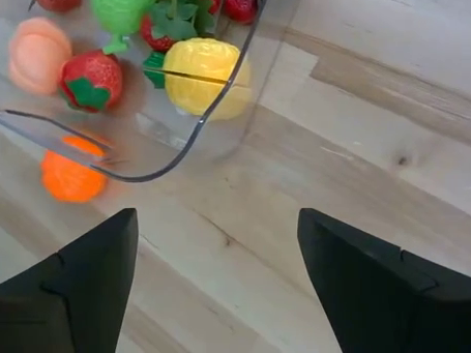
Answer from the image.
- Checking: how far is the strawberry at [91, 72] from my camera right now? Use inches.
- 9.2 in
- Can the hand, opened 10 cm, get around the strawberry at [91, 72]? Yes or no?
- yes
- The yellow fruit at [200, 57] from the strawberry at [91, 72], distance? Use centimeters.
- 8.4 cm
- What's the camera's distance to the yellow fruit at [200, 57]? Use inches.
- 7.7 in
